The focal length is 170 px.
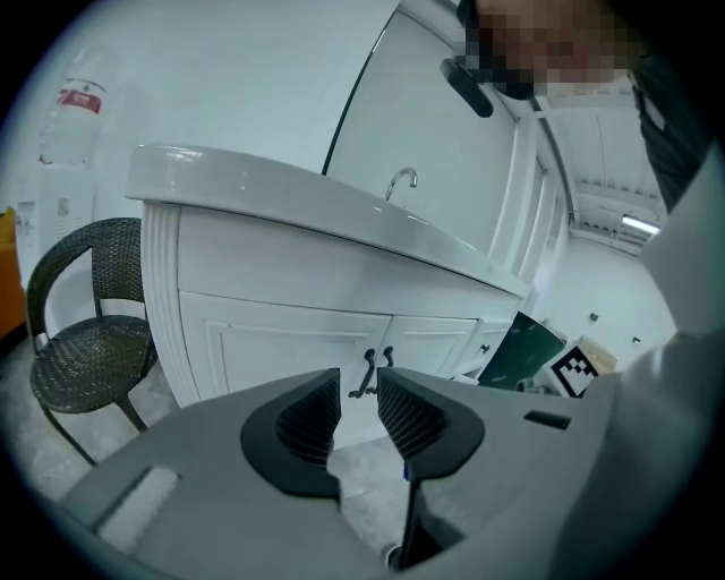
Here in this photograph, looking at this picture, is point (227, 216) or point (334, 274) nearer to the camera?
point (227, 216)

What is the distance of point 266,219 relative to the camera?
0.488ft

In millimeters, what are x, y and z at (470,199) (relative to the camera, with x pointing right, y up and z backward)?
(832, 659, -1095)

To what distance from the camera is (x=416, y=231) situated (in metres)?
0.197

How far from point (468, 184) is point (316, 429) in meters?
1.515

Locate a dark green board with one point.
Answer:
(515, 347)

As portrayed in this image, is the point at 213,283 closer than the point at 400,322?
Yes

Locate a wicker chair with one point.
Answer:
(85, 339)

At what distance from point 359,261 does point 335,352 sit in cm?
15.0

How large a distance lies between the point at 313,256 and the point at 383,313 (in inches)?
5.52

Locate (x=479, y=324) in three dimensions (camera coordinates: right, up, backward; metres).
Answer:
(0.323, -0.106, -0.408)

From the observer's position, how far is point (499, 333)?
0.503m

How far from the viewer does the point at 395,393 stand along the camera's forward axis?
90mm

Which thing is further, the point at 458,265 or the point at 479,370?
the point at 479,370

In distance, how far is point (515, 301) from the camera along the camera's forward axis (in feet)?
1.638

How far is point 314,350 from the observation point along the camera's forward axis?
241 mm

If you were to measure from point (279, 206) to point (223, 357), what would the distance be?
0.213m

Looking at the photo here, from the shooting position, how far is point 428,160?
0.865 meters

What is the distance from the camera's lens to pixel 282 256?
17.6 cm
